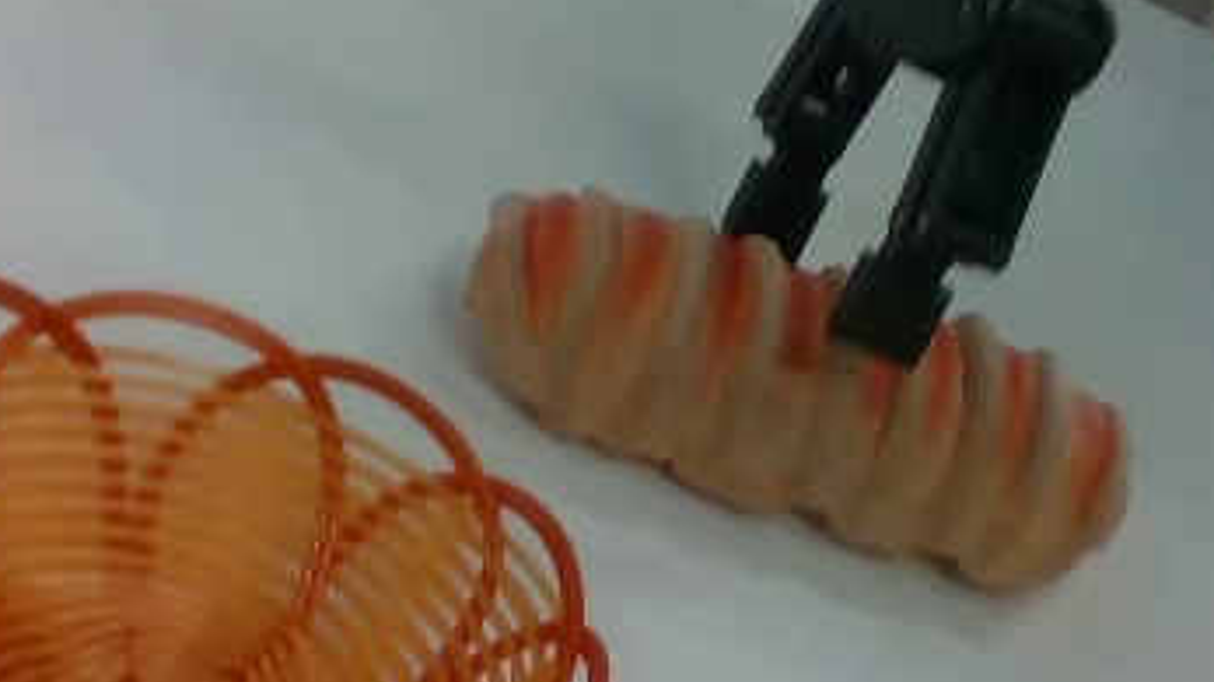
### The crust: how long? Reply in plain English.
5.2 inches.

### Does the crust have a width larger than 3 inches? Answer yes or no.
no

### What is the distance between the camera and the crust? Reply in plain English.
15.6 inches, roughly.

